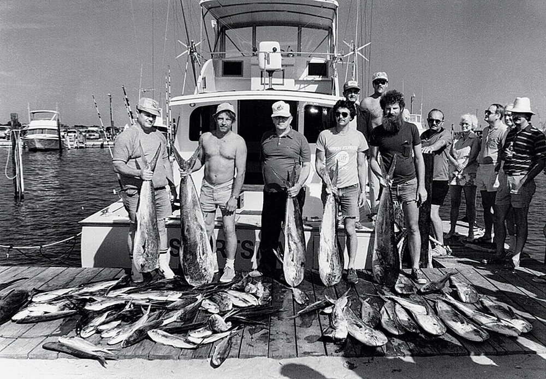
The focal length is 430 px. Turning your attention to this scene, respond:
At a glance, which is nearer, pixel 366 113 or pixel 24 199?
pixel 366 113

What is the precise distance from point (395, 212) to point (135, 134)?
9.48 feet

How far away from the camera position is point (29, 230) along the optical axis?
1323 cm

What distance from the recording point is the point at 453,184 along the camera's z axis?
6.45 meters

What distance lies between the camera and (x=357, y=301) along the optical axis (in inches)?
151

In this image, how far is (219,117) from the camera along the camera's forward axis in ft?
13.7

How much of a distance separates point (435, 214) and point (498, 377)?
3.05m

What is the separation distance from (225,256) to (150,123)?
1795mm

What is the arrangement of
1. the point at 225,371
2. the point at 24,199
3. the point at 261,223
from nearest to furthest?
the point at 225,371 < the point at 261,223 < the point at 24,199

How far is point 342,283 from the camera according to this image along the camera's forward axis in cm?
430

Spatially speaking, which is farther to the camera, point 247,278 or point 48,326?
point 247,278

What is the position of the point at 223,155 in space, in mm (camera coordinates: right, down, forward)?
(-489, -332, 4219)

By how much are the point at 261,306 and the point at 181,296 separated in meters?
0.72

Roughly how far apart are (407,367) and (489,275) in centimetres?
228

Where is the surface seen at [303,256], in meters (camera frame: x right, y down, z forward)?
(0.30, 0.66, 4.19)

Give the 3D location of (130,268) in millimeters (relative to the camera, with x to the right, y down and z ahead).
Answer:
(-1627, 909, 4879)

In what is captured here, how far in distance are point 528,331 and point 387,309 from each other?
1050 millimetres

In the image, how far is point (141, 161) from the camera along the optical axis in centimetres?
415

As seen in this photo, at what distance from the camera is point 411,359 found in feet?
9.70

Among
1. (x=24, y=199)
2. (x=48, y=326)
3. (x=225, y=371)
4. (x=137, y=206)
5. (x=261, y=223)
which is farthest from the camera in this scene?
(x=24, y=199)

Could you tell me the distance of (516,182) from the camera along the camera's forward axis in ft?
14.8

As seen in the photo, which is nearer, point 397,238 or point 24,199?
point 397,238

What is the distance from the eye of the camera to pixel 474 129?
20.5 feet
